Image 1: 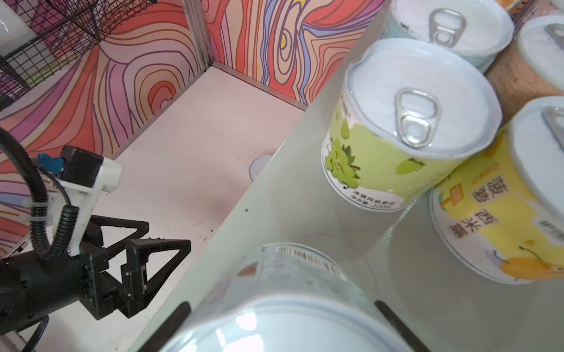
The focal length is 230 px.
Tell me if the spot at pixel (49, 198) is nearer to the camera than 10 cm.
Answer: No.
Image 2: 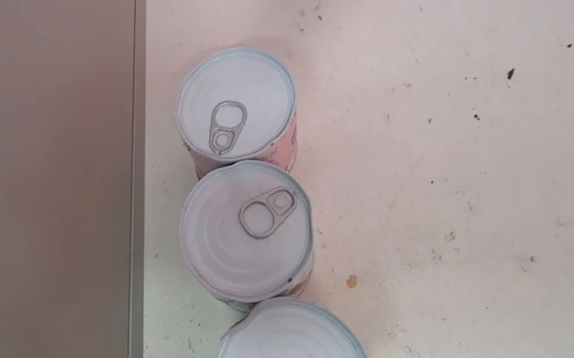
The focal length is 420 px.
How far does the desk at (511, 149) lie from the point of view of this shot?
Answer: 31.2 cm.
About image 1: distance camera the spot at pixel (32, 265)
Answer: 19.4 cm.
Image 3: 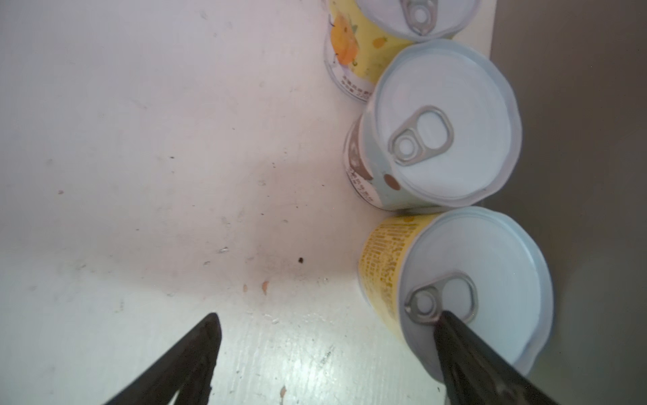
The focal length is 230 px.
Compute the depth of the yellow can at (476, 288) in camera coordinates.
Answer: 10.3 cm.
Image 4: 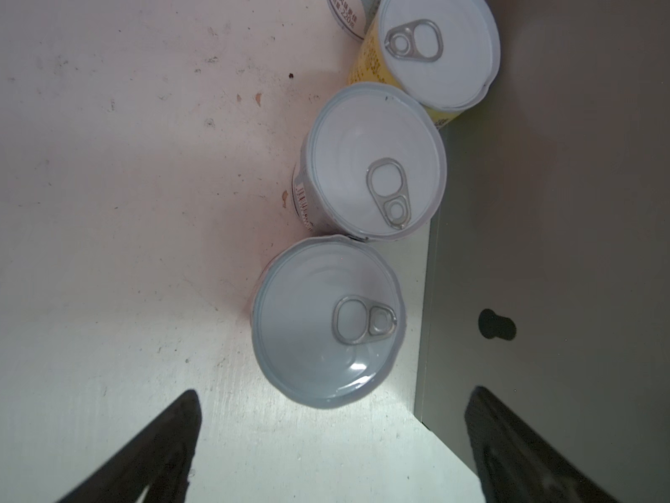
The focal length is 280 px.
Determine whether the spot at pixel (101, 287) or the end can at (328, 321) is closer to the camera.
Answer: The end can at (328, 321).
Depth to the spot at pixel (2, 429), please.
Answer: 14.6 cm.
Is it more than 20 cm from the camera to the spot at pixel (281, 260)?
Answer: No.
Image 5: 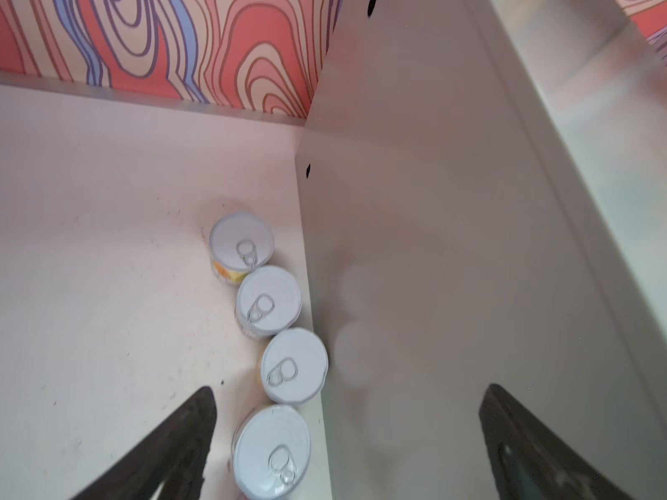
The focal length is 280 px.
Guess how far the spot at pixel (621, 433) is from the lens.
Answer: 8.4 cm.
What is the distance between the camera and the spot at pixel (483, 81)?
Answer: 12.9 cm.
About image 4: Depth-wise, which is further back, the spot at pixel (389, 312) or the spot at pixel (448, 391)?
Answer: The spot at pixel (448, 391).
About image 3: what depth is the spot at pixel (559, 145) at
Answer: 12.0 cm.
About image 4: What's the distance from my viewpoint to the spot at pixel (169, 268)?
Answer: 16.8 cm.
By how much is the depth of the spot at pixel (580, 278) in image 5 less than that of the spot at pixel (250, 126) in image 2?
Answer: 16.5 cm.
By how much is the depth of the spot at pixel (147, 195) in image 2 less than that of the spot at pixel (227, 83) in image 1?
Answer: 39.7 cm.
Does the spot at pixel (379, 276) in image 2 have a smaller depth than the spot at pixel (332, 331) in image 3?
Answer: No.
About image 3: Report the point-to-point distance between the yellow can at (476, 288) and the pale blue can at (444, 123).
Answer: 7.2 cm.
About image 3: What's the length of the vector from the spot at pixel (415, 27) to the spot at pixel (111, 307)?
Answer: 22.2 cm.
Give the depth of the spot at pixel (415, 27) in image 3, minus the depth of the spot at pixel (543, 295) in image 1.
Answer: -2.5 cm.
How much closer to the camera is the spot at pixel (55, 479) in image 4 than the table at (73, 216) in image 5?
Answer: 20.4 cm.
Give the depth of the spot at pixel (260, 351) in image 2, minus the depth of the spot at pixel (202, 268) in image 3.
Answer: 6.9 cm.
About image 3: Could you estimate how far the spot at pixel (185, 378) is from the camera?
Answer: 7.7 cm.
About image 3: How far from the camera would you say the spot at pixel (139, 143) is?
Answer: 14.5 cm.
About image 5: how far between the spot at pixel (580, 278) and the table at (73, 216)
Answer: 48.1 cm.
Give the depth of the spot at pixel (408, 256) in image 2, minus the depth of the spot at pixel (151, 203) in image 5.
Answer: -10.2 cm.
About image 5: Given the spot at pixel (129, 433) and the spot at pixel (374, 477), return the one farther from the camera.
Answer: The spot at pixel (129, 433).
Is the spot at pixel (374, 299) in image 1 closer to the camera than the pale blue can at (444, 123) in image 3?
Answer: No.
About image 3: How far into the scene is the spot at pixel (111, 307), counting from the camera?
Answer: 13.5 cm.
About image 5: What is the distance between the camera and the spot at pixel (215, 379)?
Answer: 33.9 cm.
